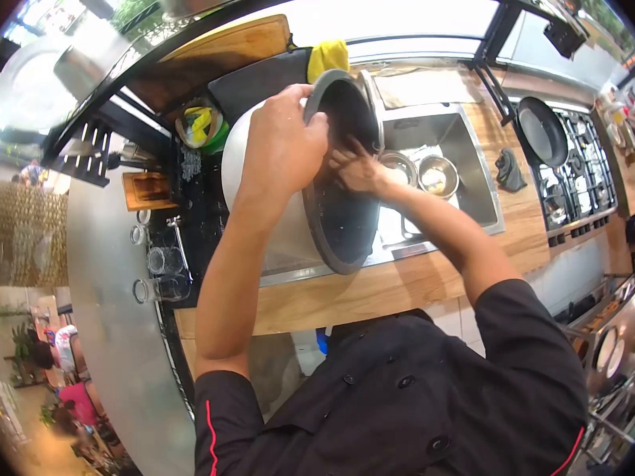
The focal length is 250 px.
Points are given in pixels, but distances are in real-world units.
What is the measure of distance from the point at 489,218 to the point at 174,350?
1058mm

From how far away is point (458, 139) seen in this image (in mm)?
637

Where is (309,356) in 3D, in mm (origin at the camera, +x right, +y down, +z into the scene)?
(-46, 729, 1381)

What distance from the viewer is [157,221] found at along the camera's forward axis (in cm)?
64.6

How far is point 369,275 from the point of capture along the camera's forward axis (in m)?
0.574

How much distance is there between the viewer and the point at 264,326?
2.044 feet

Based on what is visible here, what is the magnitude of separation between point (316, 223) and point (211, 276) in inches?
5.58

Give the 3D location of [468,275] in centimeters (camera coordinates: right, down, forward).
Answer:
(21.7, 5.3, 29.9)

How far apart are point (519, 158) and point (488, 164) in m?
0.154

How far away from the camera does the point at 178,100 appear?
54.8 cm

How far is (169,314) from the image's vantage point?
2.134 ft

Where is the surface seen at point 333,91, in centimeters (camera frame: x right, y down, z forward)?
(4.5, -40.4, 58.7)

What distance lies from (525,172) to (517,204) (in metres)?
0.119

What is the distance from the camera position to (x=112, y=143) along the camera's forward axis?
0.484 metres

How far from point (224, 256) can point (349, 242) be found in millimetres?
367

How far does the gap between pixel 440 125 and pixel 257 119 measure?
704 mm

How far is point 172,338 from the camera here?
25.17 inches

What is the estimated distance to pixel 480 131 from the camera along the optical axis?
56.5 cm
